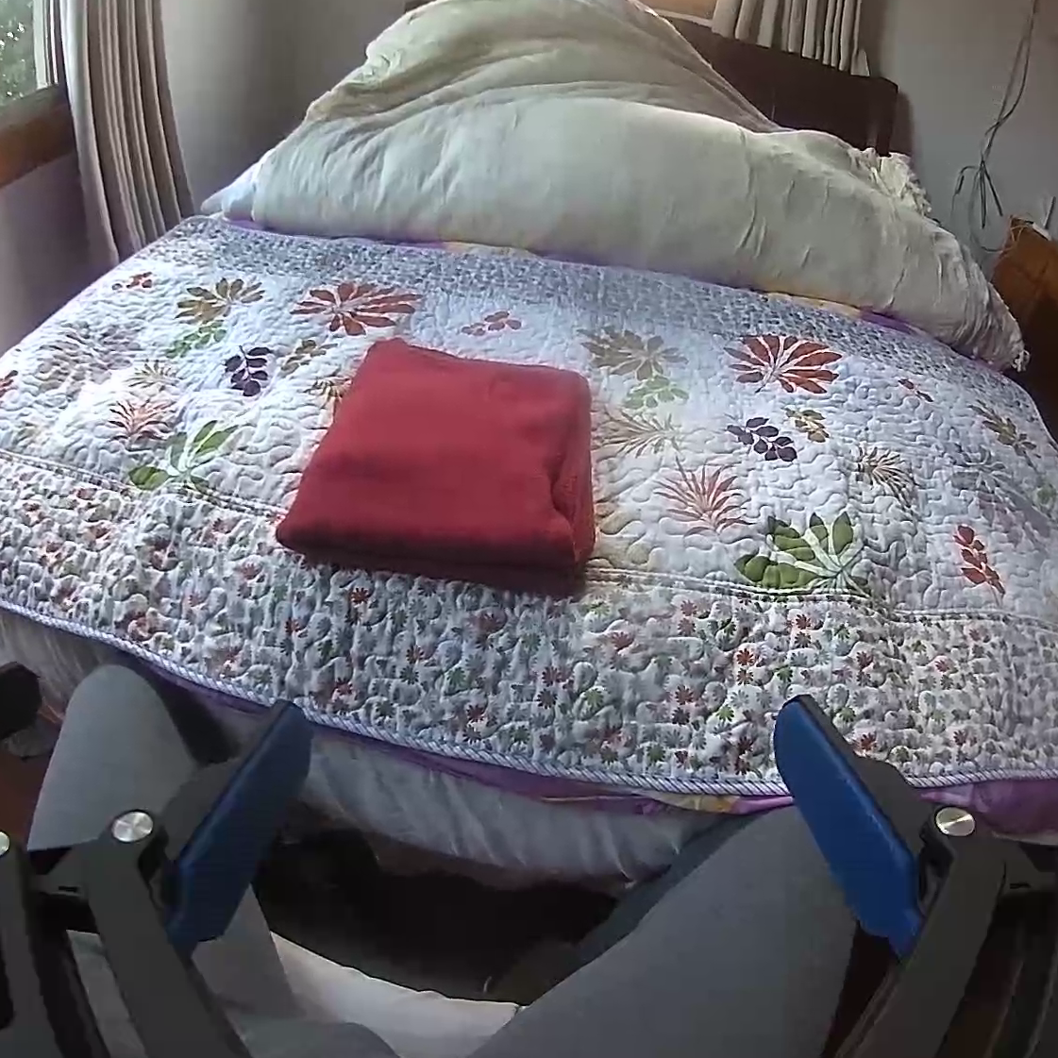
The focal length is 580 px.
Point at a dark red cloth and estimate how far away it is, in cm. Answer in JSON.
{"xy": [453, 465], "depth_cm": 45.9}
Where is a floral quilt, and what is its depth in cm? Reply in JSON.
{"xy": [826, 612], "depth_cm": 44.1}
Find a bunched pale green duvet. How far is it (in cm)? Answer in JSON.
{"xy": [599, 168], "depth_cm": 80.4}
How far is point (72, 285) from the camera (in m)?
1.000
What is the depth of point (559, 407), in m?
0.532
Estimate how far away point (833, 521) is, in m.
0.500
